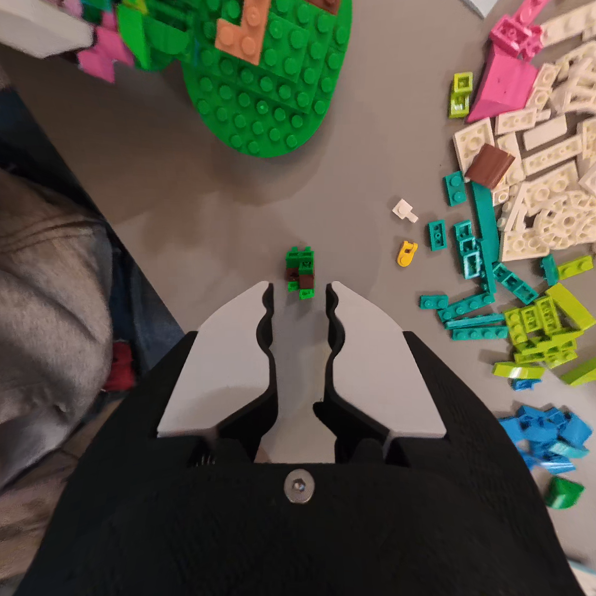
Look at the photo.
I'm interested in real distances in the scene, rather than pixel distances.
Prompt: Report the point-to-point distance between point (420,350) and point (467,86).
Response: Roughly 13.2cm in a straight line.

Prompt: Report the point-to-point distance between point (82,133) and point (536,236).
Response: Roughly 26.0cm in a straight line.

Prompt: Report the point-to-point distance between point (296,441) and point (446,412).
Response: Roughly 18.0cm in a straight line.

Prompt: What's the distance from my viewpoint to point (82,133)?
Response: The camera is 15.6cm from point (82,133).

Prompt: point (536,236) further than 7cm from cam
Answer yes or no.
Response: Yes

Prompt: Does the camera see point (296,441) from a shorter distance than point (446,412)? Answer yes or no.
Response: No

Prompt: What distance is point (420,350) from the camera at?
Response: About 8.4cm from the camera.

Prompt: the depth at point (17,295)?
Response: Approximately 20.7cm.

